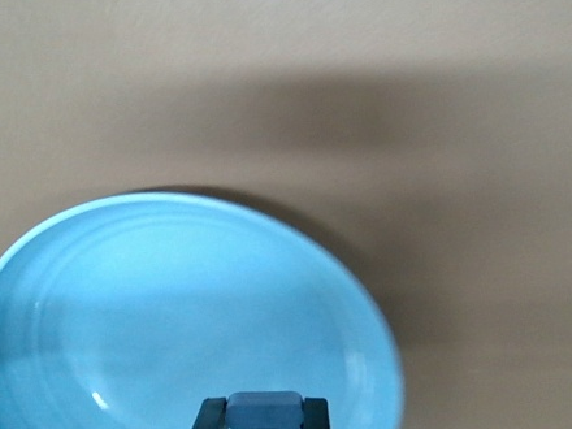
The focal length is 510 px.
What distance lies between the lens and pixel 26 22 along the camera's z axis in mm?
204

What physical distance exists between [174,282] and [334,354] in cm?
8.0

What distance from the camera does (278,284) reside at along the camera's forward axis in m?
0.222

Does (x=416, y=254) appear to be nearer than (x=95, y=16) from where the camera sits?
No

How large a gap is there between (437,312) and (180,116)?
14.5 centimetres

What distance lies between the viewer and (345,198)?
218mm

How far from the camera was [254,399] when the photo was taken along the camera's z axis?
0.149m

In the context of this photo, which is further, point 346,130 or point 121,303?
point 121,303

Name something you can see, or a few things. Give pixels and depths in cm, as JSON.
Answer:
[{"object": "round medium-blue plate", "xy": [108, 310], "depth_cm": 23.4}]

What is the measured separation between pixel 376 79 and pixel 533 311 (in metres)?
0.129

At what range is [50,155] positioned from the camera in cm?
22.1

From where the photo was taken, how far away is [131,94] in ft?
0.691

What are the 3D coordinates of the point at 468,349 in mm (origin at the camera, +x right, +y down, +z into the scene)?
(88, 65, 238)

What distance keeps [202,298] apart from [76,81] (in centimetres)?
10.6

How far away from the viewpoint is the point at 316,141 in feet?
0.693

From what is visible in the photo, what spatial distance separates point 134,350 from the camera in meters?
0.240

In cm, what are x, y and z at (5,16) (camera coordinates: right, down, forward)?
(-11.1, -7.9, 20.4)
